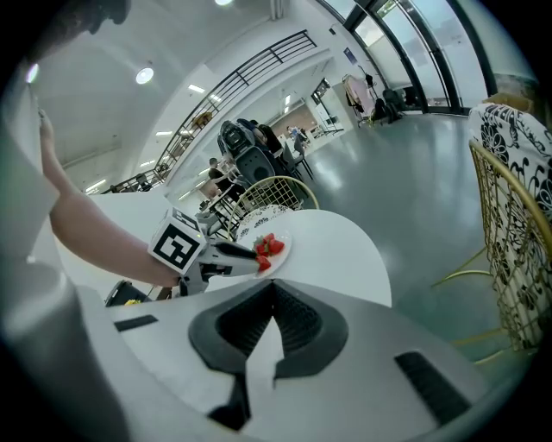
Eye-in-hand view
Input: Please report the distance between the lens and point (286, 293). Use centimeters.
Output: 8 cm
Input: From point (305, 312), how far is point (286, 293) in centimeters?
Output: 2 cm
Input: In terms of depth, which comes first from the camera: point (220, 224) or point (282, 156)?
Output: Point (282, 156)
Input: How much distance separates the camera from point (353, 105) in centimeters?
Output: 255 cm
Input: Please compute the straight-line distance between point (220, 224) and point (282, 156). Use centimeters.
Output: 148 cm
